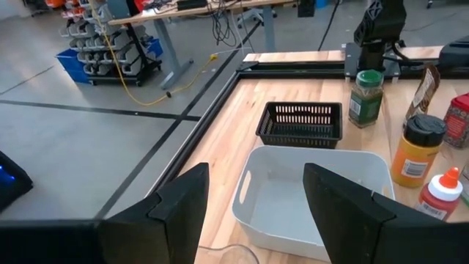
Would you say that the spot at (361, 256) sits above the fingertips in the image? no
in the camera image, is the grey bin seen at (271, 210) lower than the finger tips yes
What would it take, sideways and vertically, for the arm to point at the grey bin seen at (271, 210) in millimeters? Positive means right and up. [46, -193]
